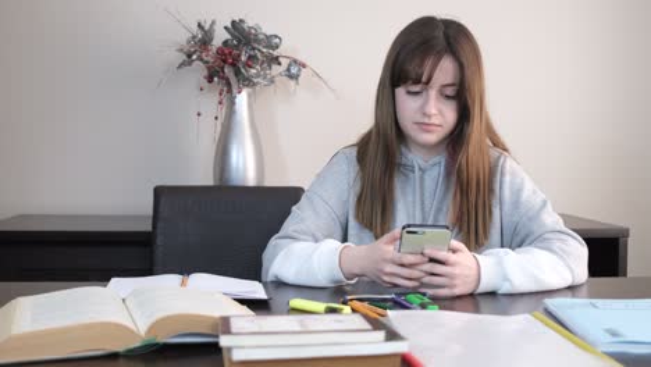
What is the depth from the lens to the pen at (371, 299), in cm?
93.8
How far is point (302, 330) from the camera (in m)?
0.594
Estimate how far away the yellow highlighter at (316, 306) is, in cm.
86.7
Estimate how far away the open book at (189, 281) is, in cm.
99.4
